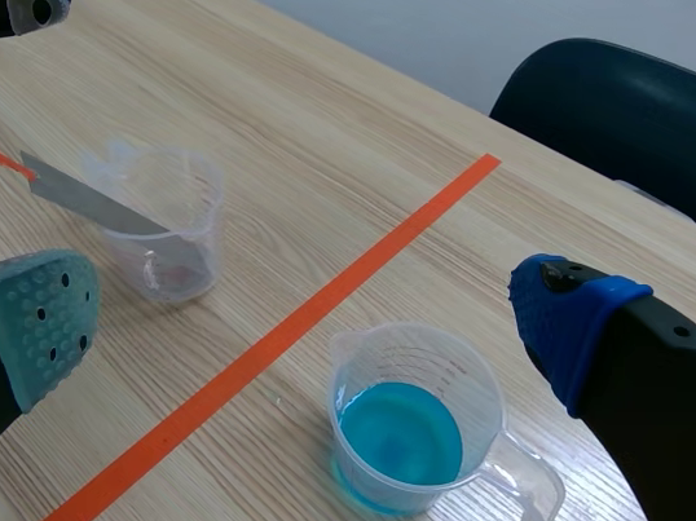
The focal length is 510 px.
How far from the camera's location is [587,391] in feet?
0.299

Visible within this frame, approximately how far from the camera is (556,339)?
9.6cm

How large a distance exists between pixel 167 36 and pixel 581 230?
0.549 metres

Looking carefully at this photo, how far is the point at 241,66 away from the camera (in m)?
0.614

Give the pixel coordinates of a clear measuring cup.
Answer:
[164,232]

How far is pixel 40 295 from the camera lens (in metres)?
0.092

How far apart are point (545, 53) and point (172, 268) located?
0.501 meters

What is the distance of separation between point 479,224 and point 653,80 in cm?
29.0

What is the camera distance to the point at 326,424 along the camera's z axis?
0.336 m

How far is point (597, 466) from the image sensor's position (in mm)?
331

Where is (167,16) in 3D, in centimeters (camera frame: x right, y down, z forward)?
(-24.4, -33.0, 68.0)

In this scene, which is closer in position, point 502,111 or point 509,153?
point 509,153

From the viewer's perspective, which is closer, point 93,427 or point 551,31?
point 93,427

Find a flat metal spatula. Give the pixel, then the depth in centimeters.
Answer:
(88, 197), 34.1 centimeters

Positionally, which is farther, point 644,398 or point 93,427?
point 93,427

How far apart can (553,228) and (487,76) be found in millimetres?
753

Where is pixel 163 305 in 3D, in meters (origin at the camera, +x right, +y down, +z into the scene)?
(-0.140, 0.034, 0.384)

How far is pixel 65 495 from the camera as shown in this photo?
0.295m

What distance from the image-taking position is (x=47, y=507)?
29.0cm
